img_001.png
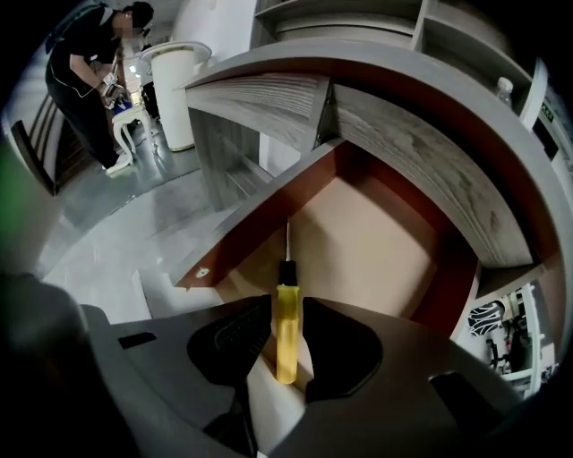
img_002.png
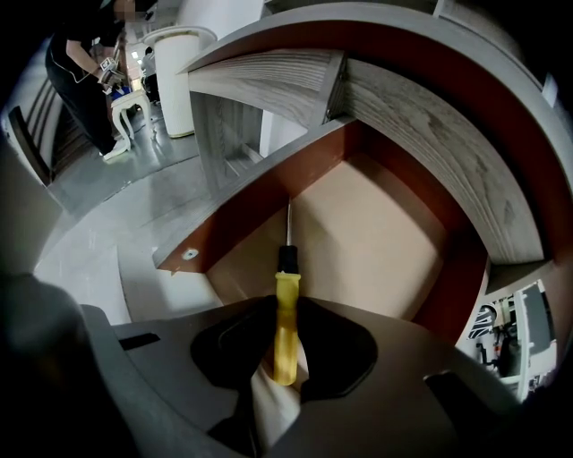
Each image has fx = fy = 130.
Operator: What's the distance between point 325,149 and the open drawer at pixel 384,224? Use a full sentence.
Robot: A string stretched from point 325,149 to the open drawer at pixel 384,224 would measure 9.1 cm.
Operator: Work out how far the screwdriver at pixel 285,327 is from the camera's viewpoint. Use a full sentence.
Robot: From the lens, the screwdriver at pixel 285,327 is about 9.5 cm away.
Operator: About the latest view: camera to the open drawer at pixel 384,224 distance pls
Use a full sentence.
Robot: The depth of the open drawer at pixel 384,224 is 11.7 cm.
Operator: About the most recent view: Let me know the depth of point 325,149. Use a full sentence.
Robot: Measured from the camera, point 325,149 is 10.1 cm away.
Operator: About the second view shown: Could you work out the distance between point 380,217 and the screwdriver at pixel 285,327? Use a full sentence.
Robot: The Euclidean distance from point 380,217 to the screwdriver at pixel 285,327 measures 13.3 cm.
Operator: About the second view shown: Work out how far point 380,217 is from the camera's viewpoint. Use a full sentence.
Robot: In camera coordinates, point 380,217 has a depth of 11.9 cm.
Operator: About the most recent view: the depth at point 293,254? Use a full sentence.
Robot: From where the picture was taken, point 293,254 is about 11.2 cm away.
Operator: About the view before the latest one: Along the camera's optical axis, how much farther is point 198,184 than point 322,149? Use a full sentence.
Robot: The distance from the camera to point 198,184 exceeds that to point 322,149 by 56.3 cm.
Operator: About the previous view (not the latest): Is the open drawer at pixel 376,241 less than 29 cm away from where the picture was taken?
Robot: yes
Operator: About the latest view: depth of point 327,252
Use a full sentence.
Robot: The range from the camera to point 327,252 is 11.6 cm.
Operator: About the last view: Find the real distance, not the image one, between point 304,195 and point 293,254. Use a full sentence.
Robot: The Euclidean distance from point 304,195 to point 293,254 measures 6.2 cm.
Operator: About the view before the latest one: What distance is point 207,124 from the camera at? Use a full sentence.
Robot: The distance between the camera and point 207,124 comes out to 42.8 cm.
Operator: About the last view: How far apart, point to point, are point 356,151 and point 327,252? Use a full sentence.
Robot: The segment joining point 356,151 and point 327,252 has a length of 13.1 cm.
